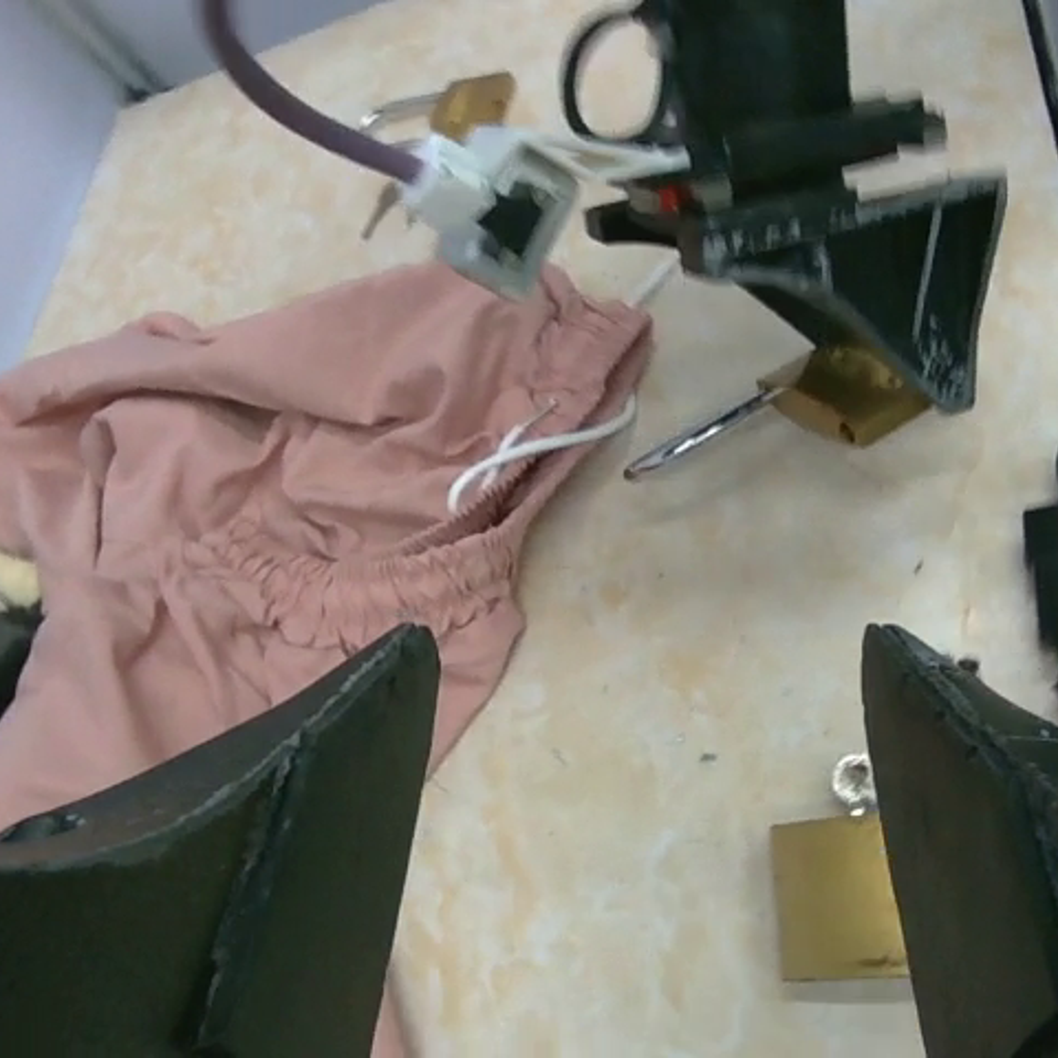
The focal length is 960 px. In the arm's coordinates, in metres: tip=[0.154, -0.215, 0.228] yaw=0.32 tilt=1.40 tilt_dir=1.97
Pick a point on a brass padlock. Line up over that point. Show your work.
Brass padlock: at (836, 909)
Going straight down, the gripper lands at: (920, 867)
Gap right in the image ~ -0.025 m
Gap up in the image ~ -0.014 m
Image right, in the arm's axes = (cos(yaw), sin(yaw)) = (cos(0.32), sin(0.32)) = (0.949, 0.315)
Image up, in the arm's axes = (-sin(yaw), cos(yaw)) = (-0.315, 0.949)
Move = gap right * image right + gap up * image up = -0.025 * (0.949, 0.315) + (-0.014) * (-0.315, 0.949) = (-0.019, -0.021) m
Goal = tip + move = (0.154, -0.215) + (-0.019, -0.021) = (0.135, -0.236) m
Distance to move = sqrt((-0.019)**2 + (-0.021)**2) = 0.028 m
Lined up before moving (within 0.02 m)? 0.028 >= 0.02, so no
